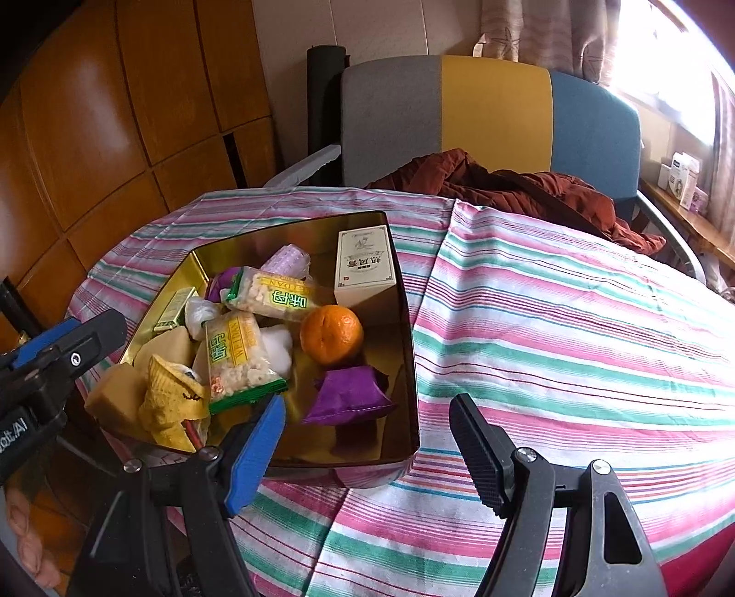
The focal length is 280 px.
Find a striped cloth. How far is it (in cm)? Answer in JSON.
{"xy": [590, 349], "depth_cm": 21.9}
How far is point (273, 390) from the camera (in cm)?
19.2
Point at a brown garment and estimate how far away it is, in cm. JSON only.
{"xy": [450, 175], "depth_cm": 54.9}
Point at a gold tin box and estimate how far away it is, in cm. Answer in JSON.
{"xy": [361, 454], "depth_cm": 18.9}
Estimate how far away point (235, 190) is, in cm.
64.6
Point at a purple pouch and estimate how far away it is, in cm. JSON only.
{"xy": [350, 394], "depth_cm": 17.1}
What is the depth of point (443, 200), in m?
0.443
